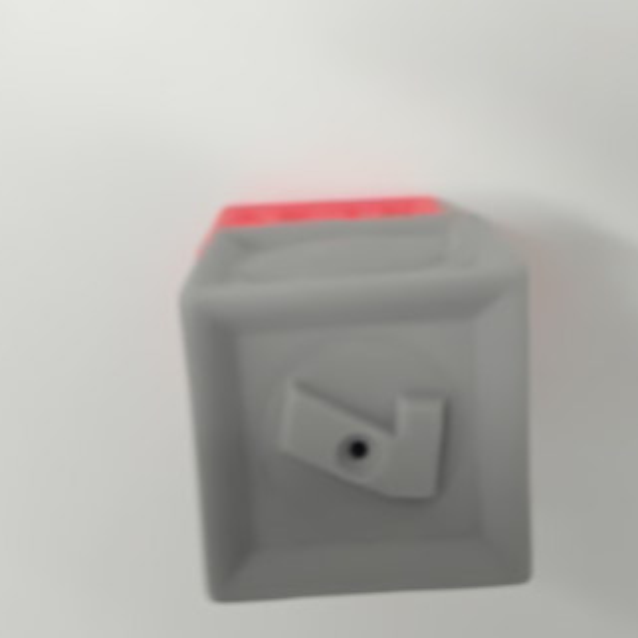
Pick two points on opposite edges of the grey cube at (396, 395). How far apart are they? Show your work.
Actual span: about 5.2 cm
Edge pixels: (192, 408), (526, 387)
Span in pixels = sqrt((526 - 192)^2 + (408 - 387)^2) = 335 px
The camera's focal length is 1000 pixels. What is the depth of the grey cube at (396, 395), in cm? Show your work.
Depth = focal length * actual span / span in pixels = 1000 * 5.2 / 335 = 15.5 cm
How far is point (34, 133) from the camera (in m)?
0.249
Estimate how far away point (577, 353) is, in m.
0.265
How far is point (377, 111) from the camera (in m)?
0.247
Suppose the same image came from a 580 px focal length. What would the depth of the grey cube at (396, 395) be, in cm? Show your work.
Depth = focal length * actual span / span in pixels = 580 * 5.2 / 335 = 9.0 cm
